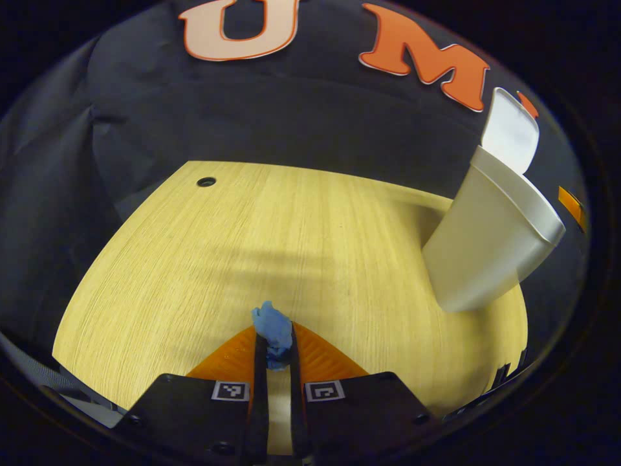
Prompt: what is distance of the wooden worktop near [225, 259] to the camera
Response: 24.8 centimetres.

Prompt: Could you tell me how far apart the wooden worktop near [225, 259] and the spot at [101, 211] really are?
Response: 53.6 centimetres.

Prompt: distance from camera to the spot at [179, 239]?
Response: 25.7 centimetres.

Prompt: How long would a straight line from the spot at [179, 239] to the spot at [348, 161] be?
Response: 36.9 centimetres.

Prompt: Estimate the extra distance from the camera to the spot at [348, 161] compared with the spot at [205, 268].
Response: 19.0 centimetres.

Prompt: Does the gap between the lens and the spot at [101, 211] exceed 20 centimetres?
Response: Yes.

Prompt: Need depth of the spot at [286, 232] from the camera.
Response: 30.4 centimetres.

